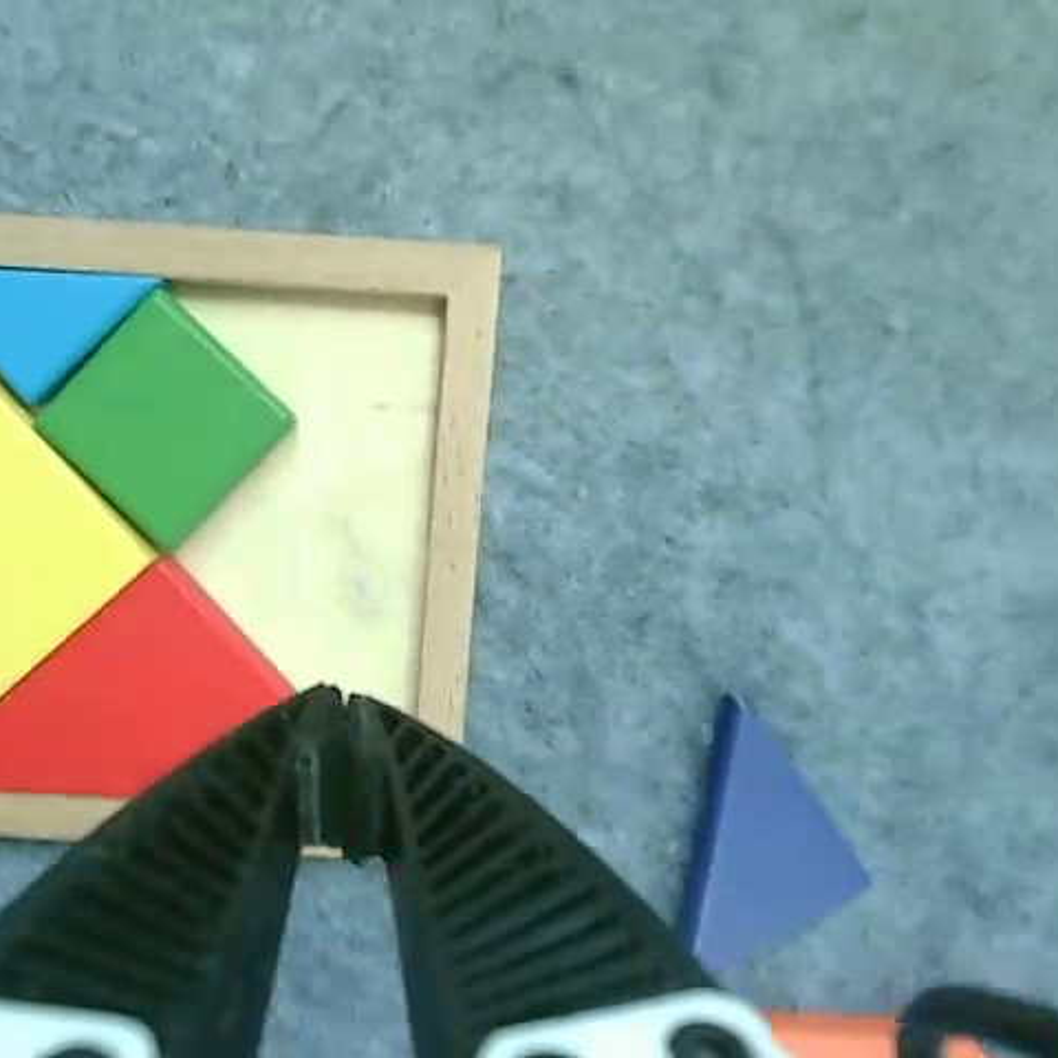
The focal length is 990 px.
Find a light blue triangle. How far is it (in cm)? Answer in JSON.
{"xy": [20, 316], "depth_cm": 19.1}
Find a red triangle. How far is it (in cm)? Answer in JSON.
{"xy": [109, 706], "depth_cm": 19.7}
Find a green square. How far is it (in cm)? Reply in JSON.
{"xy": [164, 415], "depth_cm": 19.1}
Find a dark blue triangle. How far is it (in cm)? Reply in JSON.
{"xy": [763, 849], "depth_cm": 19.8}
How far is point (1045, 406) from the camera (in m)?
0.196
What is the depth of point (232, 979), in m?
0.087
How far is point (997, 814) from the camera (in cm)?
20.5
